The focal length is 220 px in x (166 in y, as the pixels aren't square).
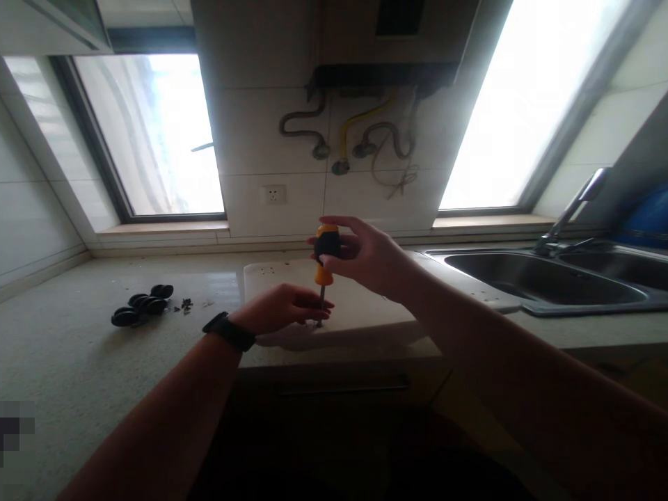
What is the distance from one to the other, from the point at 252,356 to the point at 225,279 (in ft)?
1.147

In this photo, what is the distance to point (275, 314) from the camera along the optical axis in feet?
0.912

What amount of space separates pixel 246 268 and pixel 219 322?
0.278 meters

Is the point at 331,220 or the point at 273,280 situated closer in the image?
the point at 331,220

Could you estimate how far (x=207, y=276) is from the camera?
63.4 cm

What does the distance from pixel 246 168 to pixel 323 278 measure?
2.045 feet

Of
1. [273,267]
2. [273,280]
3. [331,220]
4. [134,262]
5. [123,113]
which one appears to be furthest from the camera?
[123,113]

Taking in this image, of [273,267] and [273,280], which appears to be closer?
[273,280]

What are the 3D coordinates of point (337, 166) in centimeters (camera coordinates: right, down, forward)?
(0.6, -37.4, 75.2)

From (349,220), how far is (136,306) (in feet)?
1.677

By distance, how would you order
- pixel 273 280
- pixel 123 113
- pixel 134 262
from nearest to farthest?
pixel 273 280, pixel 134 262, pixel 123 113

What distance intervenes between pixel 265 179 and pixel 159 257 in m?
0.584

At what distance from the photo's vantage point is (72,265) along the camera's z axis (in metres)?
0.584

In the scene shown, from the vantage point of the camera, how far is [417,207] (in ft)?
3.077

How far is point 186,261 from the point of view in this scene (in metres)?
0.723

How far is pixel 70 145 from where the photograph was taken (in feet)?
1.833

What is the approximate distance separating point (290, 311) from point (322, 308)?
0.051 metres

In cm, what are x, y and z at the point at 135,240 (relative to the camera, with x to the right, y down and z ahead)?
(-81.3, -5.5, 72.6)

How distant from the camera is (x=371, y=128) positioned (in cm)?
70.2

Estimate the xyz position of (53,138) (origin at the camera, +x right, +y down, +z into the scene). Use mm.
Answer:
(-939, -509, 511)

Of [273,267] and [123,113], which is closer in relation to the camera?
[273,267]

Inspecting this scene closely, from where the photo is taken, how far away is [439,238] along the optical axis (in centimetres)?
107.3

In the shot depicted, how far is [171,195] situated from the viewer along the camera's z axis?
4.068 feet
